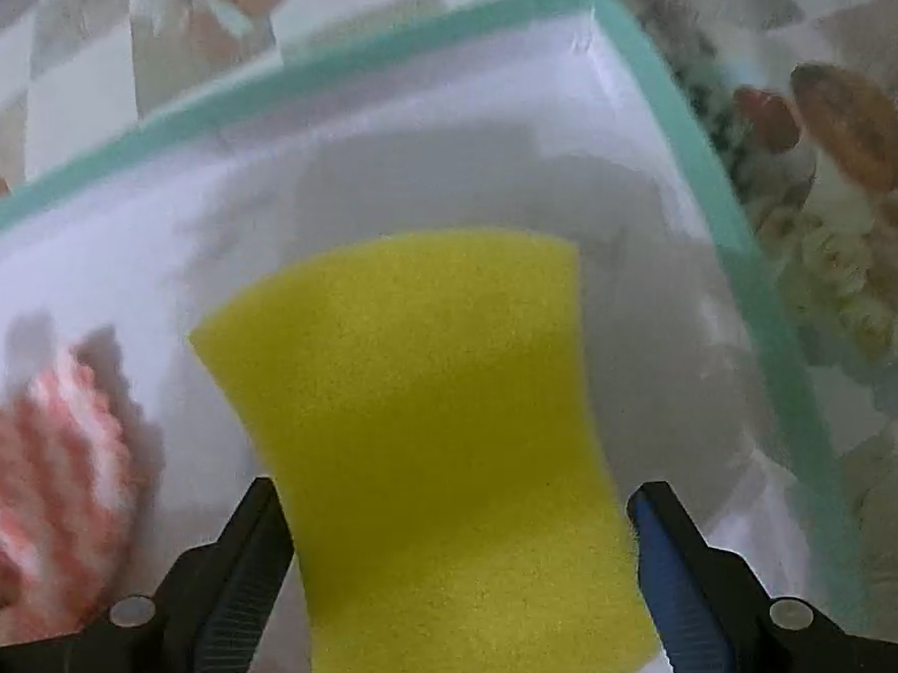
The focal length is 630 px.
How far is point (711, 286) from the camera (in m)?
0.157
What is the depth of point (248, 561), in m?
0.089
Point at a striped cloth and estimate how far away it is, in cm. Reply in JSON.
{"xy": [19, 517], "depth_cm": 13.9}
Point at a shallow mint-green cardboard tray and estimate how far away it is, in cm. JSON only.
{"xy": [822, 507], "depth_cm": 12.3}
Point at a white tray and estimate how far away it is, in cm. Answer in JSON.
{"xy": [539, 113], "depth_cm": 18.0}
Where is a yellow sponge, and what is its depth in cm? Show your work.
Pixel: (403, 379)
Endpoints: (293, 535), (597, 446)
Apparent size = √((597 - 293)² + (535 - 446)²) = 317 px
Actual size ≈ 5.4 cm
Depth = focal length × actual size / apparent size = 630 × 5.4 / 317 = 10.7 cm
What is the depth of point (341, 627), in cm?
9.3
